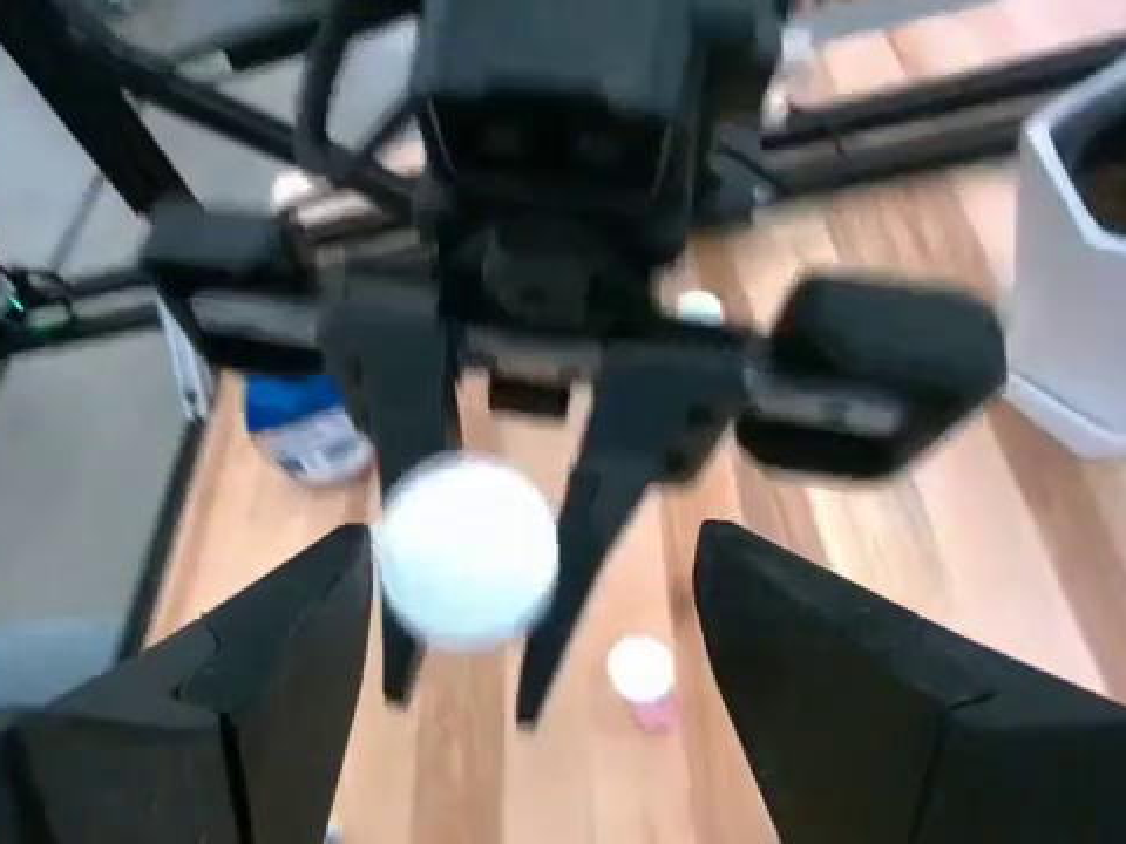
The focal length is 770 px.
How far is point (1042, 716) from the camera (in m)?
0.06
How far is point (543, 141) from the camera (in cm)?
14.1
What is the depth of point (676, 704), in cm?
36.5
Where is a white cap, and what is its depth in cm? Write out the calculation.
Location: (641, 666)
Endpoints: (608, 669), (674, 669)
Size in the image = 674 - 608 = 66 px
Real size: about 2.7 cm
Distance from the camera = focal length * real size / size in the image = 770 * 2.7 / 66 = 31.5 cm
